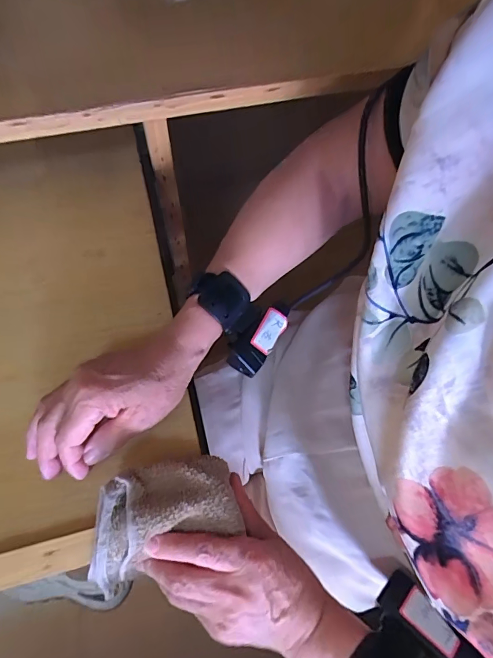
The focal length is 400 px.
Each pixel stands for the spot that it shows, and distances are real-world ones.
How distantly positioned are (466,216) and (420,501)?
155mm

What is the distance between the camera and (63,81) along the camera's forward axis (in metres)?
0.638

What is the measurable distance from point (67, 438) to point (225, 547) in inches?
5.33

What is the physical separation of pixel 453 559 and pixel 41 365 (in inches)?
13.40

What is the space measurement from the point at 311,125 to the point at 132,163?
20.5cm

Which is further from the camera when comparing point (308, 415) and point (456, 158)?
point (308, 415)

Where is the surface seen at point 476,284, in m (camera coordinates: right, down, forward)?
(0.114, -0.022, 0.197)

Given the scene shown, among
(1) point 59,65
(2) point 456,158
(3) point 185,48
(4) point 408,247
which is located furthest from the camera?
(1) point 59,65

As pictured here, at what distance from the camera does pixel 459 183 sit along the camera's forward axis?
0.681 feet

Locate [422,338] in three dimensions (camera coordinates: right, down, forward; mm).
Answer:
(104, 6, 235)

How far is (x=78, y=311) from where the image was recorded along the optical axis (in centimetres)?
37.8

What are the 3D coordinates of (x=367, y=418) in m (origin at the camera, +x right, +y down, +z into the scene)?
(0.079, 0.059, 0.260)

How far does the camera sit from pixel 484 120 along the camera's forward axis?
0.192 m

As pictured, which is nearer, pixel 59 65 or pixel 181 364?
pixel 181 364

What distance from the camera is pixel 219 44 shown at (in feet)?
1.783

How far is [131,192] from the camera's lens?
0.448m

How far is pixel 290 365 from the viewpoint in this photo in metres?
0.419

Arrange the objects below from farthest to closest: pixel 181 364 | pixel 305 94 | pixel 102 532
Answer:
1. pixel 305 94
2. pixel 181 364
3. pixel 102 532

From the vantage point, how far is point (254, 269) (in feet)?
1.105

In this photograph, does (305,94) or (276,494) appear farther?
(276,494)

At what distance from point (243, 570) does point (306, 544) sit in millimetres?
164

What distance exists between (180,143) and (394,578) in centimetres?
43.7

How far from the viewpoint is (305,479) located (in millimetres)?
395
